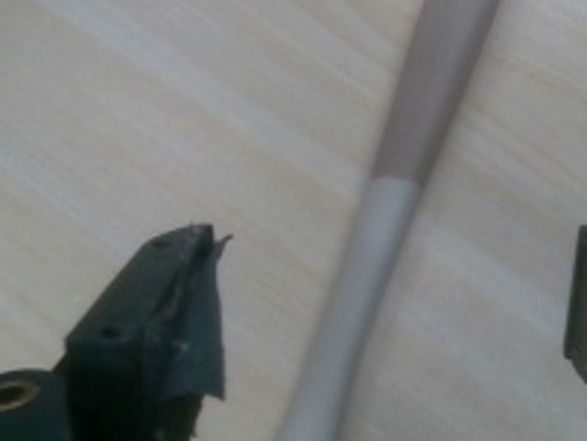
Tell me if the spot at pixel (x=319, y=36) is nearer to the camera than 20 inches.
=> yep
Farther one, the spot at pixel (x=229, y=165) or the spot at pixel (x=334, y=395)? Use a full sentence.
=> Between the spot at pixel (x=229, y=165) and the spot at pixel (x=334, y=395), the object deeper in the scene is the spot at pixel (x=229, y=165).
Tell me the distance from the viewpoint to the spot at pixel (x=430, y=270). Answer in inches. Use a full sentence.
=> The z-distance from the camera to the spot at pixel (x=430, y=270) is 7.1 inches.
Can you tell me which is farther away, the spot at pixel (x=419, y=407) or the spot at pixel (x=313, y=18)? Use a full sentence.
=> As for the spot at pixel (x=419, y=407) and the spot at pixel (x=313, y=18), the farther away is the spot at pixel (x=313, y=18).
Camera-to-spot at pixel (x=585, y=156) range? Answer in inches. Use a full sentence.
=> The depth of the spot at pixel (x=585, y=156) is 7.6 inches.
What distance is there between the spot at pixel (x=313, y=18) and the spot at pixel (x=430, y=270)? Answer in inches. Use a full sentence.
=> The spot at pixel (x=313, y=18) and the spot at pixel (x=430, y=270) sit about 3.7 inches from each other.
